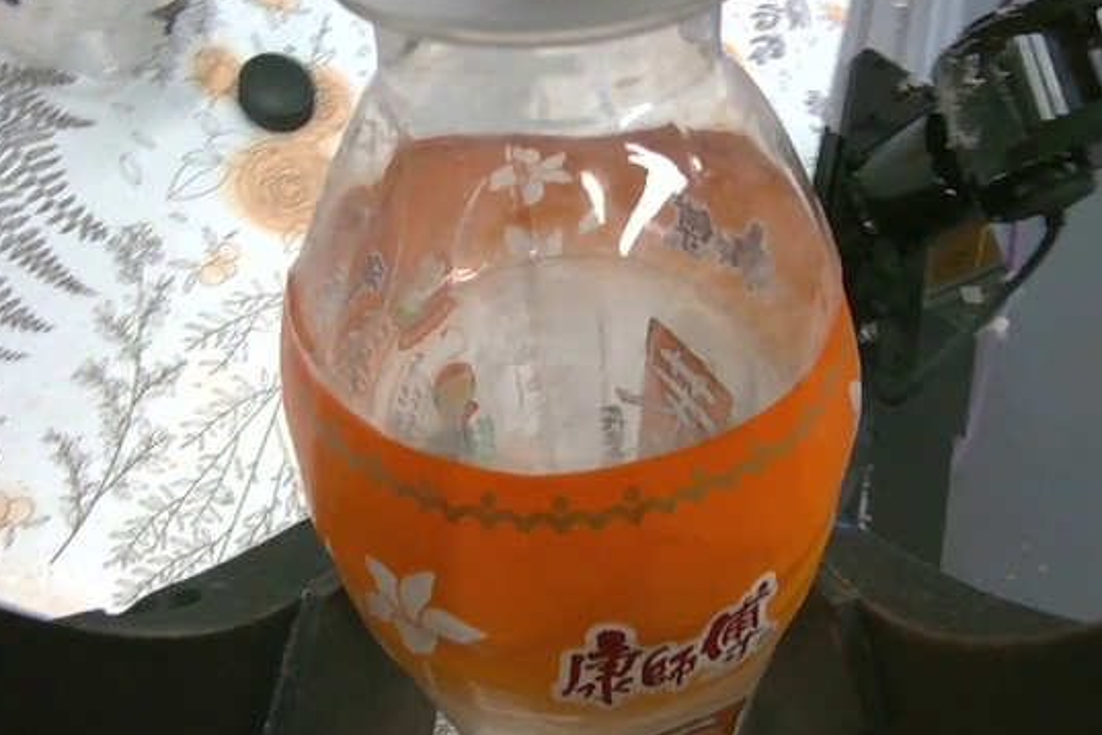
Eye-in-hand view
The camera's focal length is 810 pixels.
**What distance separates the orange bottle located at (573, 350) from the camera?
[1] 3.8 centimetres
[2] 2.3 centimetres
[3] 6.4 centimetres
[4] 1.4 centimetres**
[3]

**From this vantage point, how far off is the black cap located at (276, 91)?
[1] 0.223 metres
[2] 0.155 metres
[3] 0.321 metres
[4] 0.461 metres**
[3]

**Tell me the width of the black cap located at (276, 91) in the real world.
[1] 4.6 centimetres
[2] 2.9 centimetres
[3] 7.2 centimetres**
[2]

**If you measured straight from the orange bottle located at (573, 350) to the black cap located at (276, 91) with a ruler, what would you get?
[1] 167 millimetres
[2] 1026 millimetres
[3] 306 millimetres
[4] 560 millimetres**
[3]

